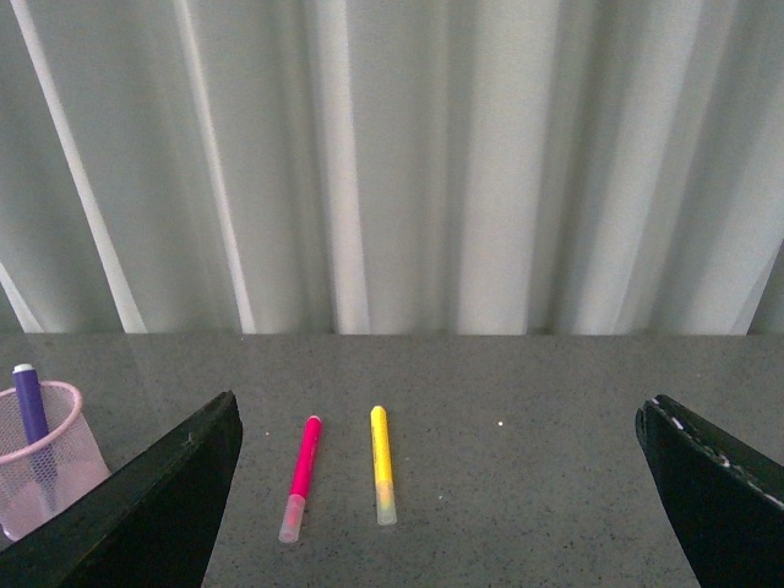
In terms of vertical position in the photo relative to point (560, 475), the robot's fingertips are further up.
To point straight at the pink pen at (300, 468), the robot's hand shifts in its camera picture down.
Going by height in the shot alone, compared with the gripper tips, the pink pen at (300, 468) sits lower.
